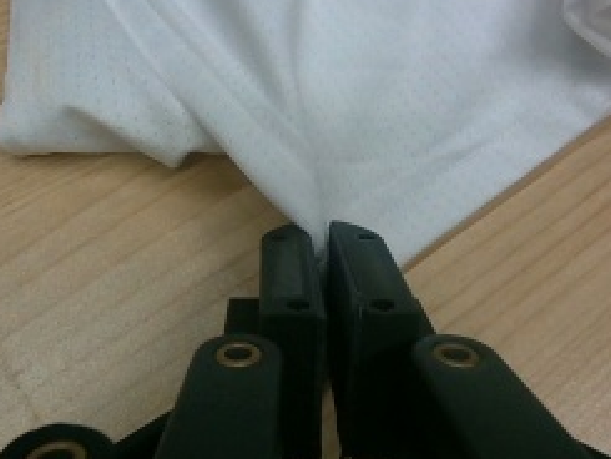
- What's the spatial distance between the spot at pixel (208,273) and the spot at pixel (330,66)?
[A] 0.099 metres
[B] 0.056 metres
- B
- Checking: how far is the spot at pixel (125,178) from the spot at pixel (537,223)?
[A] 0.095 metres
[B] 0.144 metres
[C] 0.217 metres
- A
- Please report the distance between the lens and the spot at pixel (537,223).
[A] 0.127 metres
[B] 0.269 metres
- A
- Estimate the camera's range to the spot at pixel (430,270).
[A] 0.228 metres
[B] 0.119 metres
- B
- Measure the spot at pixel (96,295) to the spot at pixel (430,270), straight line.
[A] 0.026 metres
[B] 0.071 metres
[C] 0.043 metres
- B
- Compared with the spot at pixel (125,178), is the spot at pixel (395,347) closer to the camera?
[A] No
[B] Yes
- B
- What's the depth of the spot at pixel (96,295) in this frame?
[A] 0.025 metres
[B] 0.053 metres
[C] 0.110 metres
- C
